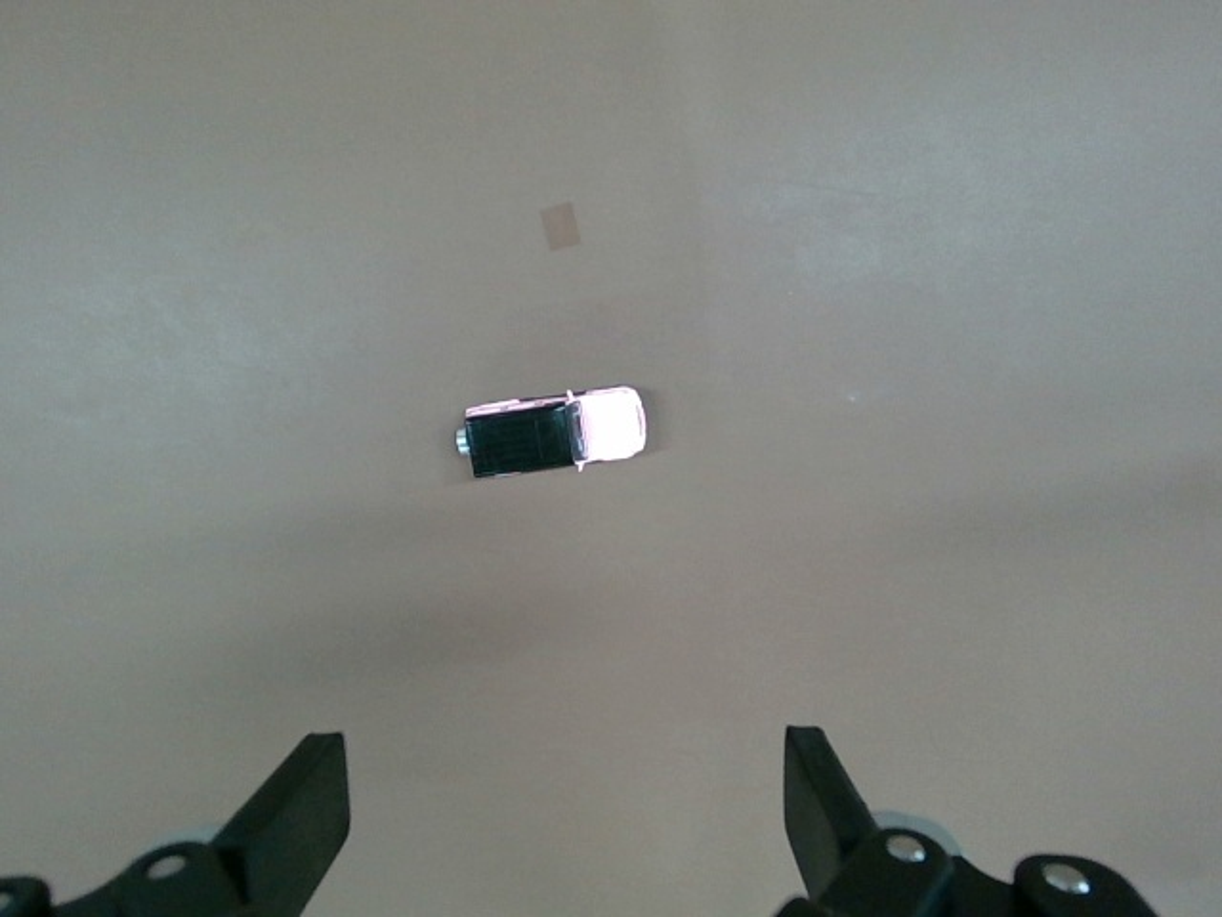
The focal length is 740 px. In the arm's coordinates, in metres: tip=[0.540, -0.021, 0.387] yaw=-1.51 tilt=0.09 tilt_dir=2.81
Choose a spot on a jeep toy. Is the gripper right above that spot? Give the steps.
Jeep toy: at (554, 432)
Spot straight below the gripper: (620, 461)
Gap right in the picture ~ -0.044 m
Gap up in the picture ~ 0.027 m
Picture right, in the arm's axes = (cos(yaw), sin(yaw)) = (cos(-1.51), sin(-1.51)) = (0.061, -0.998)
Picture up, in the arm's axes = (-sin(yaw), cos(yaw)) = (0.998, 0.061)
Move = gap right * picture right + gap up * picture up = -0.044 * (0.061, -0.998) + 0.027 * (0.998, 0.061) = (0.024, 0.046) m
Goal = tip + move = (0.540, -0.021) + (0.024, 0.046) = (0.564, 0.025) m
Length of the move = sqrt(0.024**2 + 0.046**2) = 0.052 m
Lined up (within 0.02 m)? 0.052 >= 0.02, so no
